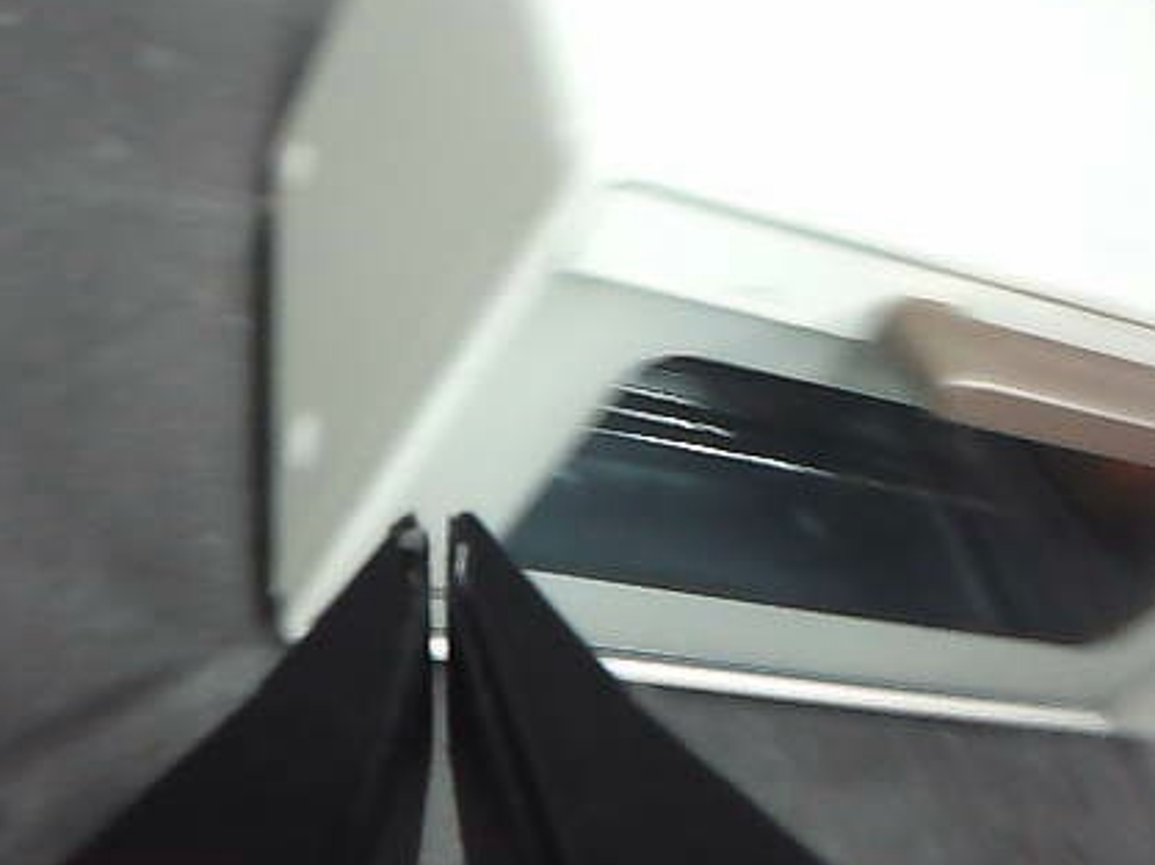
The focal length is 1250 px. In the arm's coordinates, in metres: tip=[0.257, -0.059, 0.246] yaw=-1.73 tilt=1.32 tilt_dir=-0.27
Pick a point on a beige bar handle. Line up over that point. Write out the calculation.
Beige bar handle: pixel (993, 377)
Spot straight below the gripper: below the image
Offset right in the image ≈ 0.128 m
Offset up in the image ≈ 0.107 m
Image right, in the arm's axes = (cos(yaw), sin(yaw)) = (cos(-1.73), sin(-1.73)) = (-0.159, -0.987)
Image up, in the arm's axes = (-sin(yaw), cos(yaw)) = (0.987, -0.159)
Move = offset right · image right + offset up · image up = 0.128 · (-0.159, -0.987) + 0.107 · (0.987, -0.159) = (0.085, -0.143) m
New position = tip + move = (0.257, -0.059) + (0.085, -0.143) = (0.342, -0.202) m
Distance to move = √(0.085² + (-0.143)²) = 0.166 m
Lined up before moving (within 0.02 m)? 0.166 ≥ 0.02, so no
